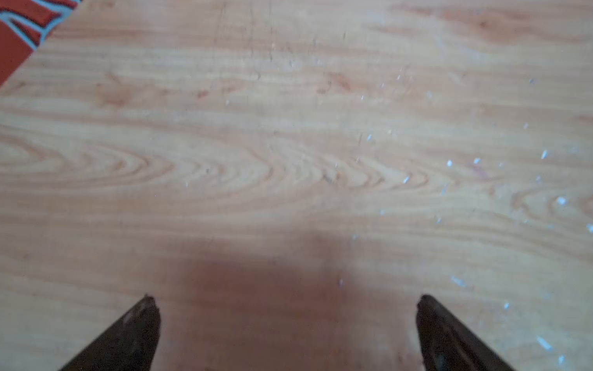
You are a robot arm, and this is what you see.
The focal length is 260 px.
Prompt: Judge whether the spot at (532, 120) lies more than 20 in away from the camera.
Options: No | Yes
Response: No

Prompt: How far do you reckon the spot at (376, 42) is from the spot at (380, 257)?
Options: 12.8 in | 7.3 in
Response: 7.3 in

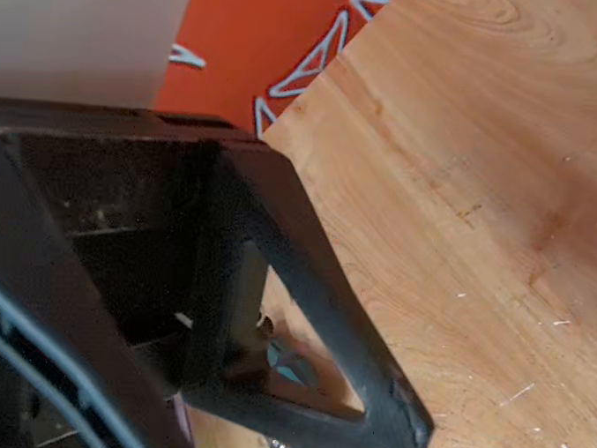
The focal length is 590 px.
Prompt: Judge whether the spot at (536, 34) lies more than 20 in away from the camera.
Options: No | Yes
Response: No

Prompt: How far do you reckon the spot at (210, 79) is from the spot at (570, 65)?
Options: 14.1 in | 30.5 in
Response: 14.1 in

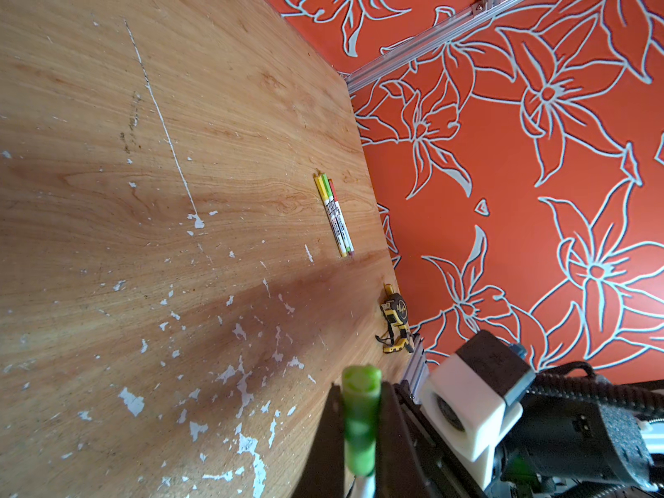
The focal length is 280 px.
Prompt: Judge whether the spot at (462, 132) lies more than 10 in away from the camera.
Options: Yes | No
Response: Yes

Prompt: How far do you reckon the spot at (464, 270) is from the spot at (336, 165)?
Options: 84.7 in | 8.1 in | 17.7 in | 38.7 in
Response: 17.7 in

